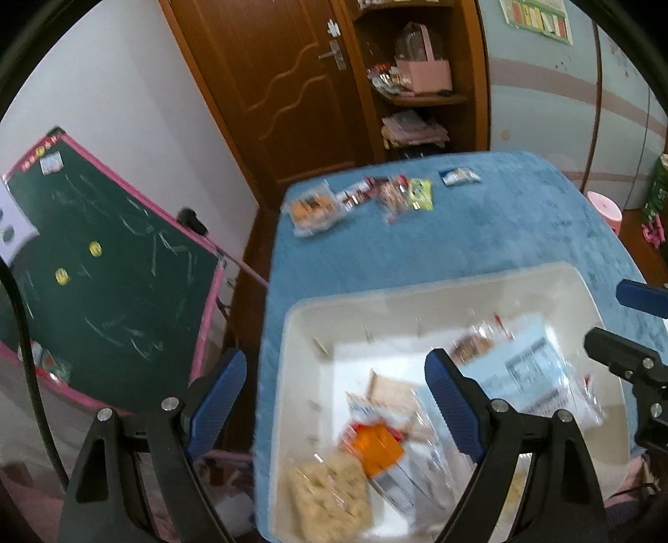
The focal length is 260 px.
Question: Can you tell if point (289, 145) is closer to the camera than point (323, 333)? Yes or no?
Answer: no

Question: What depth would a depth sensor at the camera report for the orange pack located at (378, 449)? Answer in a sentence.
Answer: The camera depth at the orange pack located at (378, 449) is 188 mm.

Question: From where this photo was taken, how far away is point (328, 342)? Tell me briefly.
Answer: The depth of point (328, 342) is 296 mm.

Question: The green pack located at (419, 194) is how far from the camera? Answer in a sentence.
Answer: Relative to the camera, the green pack located at (419, 194) sits at a depth of 421 mm.

